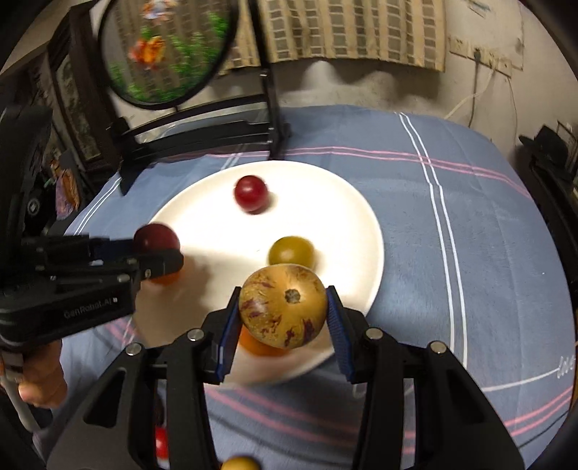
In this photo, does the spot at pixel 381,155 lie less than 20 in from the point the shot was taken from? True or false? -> True
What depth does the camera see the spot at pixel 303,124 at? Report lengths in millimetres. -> Close to 386 mm.
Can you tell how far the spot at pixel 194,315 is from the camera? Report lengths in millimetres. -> 183 mm or so.
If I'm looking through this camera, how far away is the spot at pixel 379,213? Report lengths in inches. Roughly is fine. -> Looks like 9 in.
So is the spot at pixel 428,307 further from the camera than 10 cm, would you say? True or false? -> True
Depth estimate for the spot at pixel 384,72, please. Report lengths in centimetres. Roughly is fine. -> Around 63 cm.
